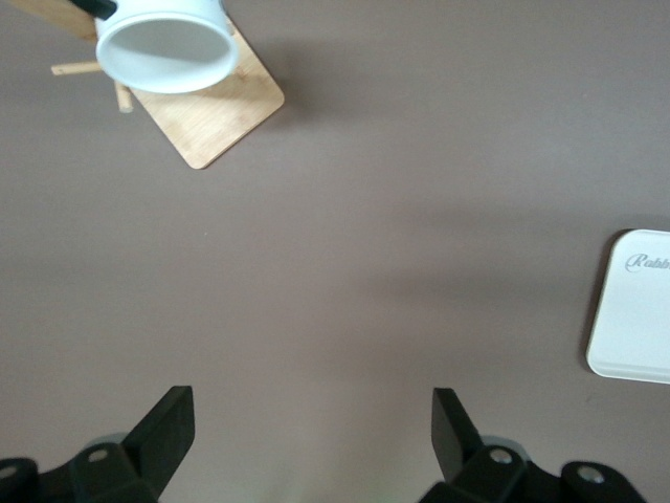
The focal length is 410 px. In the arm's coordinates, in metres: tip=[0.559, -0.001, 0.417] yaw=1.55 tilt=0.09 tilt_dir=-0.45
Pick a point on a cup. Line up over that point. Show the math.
Cup: at (159, 46)
Spot straight below the gripper: (342, 249)
Error right in the picture ~ -0.129 m
Error up in the picture ~ 0.196 m
Picture right, in the arm's axes = (cos(yaw), sin(yaw)) = (cos(1.55), sin(1.55)) = (0.021, 1.000)
Picture up, in the arm's axes = (-sin(yaw), cos(yaw)) = (-1.000, 0.021)
Move = error right * picture right + error up * picture up = -0.129 * (0.021, 1.000) + 0.196 * (-1.000, 0.021) = (-0.199, -0.125) m
Target = tip + move = (0.559, -0.001) + (-0.199, -0.125) = (0.360, -0.126) m
Length of the move = sqrt((-0.199)**2 + (-0.125)**2) = 0.235 m
Lined up already (within 0.02 m)? 0.235 >= 0.02, so no
